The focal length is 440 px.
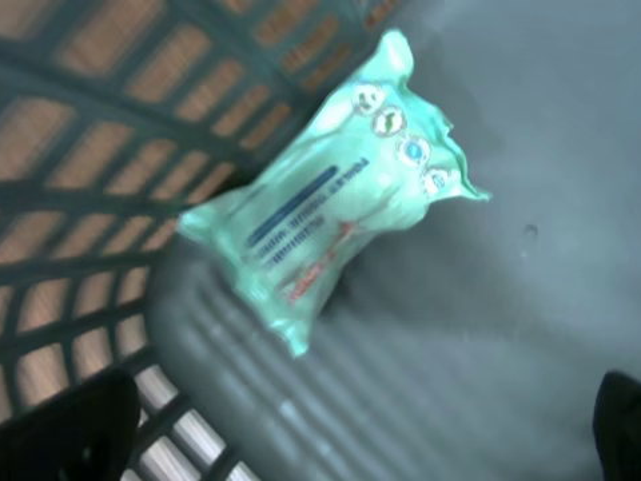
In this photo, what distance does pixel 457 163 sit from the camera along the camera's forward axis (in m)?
0.15

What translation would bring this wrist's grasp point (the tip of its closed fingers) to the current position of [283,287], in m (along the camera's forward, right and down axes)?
(0.077, -0.022, -0.016)

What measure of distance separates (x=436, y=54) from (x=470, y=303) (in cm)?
11.5

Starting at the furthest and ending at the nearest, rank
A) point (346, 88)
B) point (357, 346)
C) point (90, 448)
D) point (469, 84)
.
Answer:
point (357, 346)
point (469, 84)
point (346, 88)
point (90, 448)

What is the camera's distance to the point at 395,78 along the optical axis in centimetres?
16.4

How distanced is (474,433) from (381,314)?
7.3 cm

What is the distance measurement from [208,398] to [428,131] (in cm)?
17.1

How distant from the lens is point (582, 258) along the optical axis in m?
0.19

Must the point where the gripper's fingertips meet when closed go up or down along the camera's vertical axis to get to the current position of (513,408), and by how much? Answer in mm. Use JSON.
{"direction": "down", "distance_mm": 46}

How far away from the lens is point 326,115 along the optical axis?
16.6 cm

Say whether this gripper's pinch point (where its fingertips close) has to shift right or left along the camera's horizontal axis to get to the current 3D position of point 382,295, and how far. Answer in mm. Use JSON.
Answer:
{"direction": "right", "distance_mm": 22}

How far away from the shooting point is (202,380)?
228 millimetres

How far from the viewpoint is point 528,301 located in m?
0.19

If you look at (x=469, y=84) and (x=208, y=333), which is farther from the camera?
(x=208, y=333)

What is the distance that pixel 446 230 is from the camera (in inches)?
7.75

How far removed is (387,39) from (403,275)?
103 millimetres

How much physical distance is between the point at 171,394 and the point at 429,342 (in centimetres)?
13.3

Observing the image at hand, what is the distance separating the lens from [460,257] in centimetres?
19.7

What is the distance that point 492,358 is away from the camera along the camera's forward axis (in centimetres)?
19.8

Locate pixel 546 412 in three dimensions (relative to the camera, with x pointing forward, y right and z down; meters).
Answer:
(0.195, 0.107, 0.081)

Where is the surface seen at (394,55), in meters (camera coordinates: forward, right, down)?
(0.165, 0.029, -0.071)

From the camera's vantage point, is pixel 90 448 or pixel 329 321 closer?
pixel 90 448

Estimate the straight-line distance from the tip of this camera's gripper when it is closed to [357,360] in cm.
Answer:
11.9

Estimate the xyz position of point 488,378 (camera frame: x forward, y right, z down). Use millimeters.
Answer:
(198, 80, 66)

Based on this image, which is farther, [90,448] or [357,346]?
[357,346]

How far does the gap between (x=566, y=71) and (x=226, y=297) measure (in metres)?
0.19

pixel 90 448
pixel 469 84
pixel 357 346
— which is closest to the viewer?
pixel 90 448
